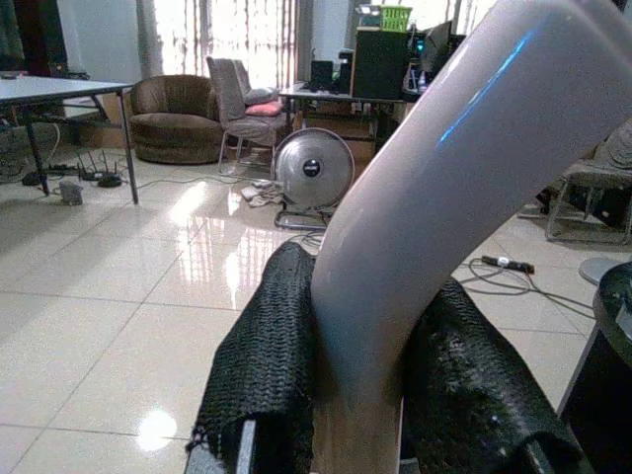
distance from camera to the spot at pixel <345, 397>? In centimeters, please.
approx. 7.5 centimeters
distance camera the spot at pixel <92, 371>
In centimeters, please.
approx. 108.2 centimeters
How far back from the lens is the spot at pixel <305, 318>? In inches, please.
approx. 2.8 inches
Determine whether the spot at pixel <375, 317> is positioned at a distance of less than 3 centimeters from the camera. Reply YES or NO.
NO
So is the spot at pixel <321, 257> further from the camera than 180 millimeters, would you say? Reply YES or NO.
NO
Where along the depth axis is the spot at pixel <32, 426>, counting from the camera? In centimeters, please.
approx. 92.9 centimeters
